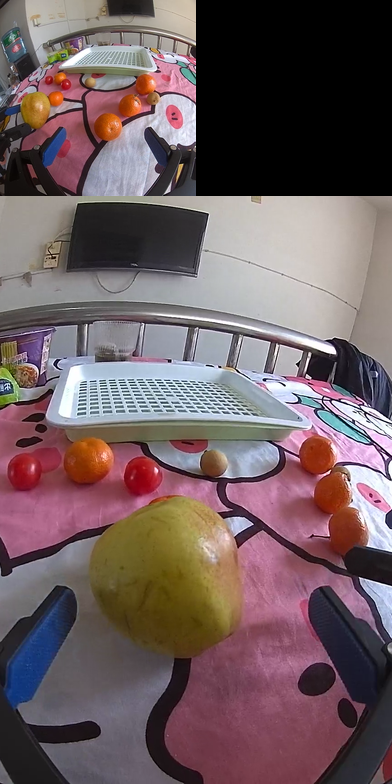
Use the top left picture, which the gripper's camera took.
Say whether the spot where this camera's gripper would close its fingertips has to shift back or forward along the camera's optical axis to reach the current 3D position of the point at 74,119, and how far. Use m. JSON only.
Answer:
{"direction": "forward", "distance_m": 0.040}

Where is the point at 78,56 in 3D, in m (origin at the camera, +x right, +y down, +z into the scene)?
(-0.089, -0.184, 0.383)

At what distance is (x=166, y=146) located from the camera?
0.056m

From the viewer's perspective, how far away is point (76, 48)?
0.450 m

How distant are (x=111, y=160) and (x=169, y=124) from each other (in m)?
0.117

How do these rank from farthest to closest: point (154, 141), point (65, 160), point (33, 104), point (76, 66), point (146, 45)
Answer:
point (146, 45) → point (76, 66) → point (33, 104) → point (65, 160) → point (154, 141)

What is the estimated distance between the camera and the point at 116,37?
1.357m

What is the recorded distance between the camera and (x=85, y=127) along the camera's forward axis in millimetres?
152

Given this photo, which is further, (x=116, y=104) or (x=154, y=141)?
(x=116, y=104)

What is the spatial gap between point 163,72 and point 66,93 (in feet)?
1.004

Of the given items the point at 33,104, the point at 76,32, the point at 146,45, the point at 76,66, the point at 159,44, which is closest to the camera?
the point at 33,104

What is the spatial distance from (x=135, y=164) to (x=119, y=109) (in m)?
0.094

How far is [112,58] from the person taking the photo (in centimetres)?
33.7

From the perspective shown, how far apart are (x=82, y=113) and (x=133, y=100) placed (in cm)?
9.7

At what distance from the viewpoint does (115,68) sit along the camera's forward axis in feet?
0.731

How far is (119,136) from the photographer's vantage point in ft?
0.430

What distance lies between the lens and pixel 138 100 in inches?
5.37

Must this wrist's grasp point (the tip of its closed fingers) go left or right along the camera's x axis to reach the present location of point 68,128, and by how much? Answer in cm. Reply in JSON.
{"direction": "left", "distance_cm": 6.3}

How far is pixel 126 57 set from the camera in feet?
1.079

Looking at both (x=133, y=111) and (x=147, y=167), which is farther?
(x=133, y=111)

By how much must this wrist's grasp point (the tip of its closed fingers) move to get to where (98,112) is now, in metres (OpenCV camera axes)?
(-0.010, -0.013, 0.044)

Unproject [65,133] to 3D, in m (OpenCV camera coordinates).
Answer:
(-0.042, 0.045, 0.108)

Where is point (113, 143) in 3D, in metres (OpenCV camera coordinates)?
(0.022, 0.067, 0.125)

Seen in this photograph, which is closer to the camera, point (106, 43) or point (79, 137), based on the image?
point (79, 137)

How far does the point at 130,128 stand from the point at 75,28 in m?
1.620

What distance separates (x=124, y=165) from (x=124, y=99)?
10.2 cm

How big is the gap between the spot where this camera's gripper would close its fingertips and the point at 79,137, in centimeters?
5.0
